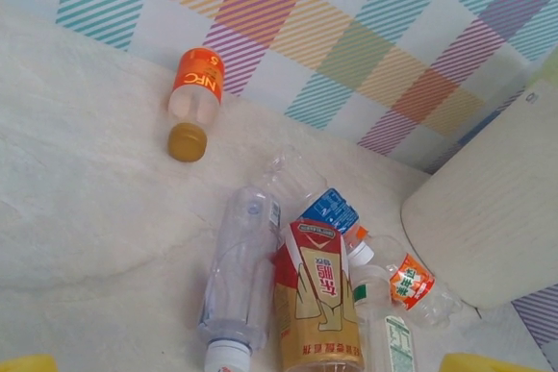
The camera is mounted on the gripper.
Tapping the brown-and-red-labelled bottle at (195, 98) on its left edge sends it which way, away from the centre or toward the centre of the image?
toward the centre
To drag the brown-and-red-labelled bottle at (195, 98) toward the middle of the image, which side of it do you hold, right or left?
right
